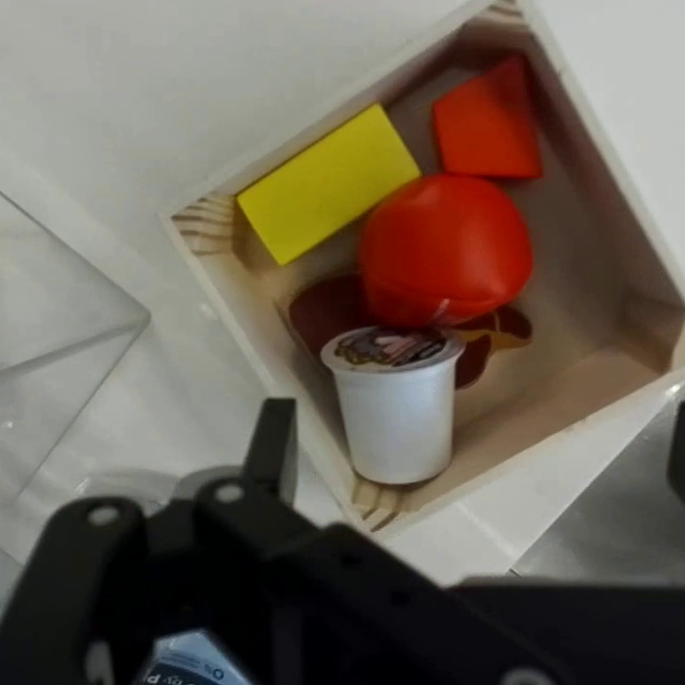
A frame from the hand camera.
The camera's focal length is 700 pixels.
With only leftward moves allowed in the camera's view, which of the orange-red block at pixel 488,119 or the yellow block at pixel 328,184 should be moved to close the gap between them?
the orange-red block
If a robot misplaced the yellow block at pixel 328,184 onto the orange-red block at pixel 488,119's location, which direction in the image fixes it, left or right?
left
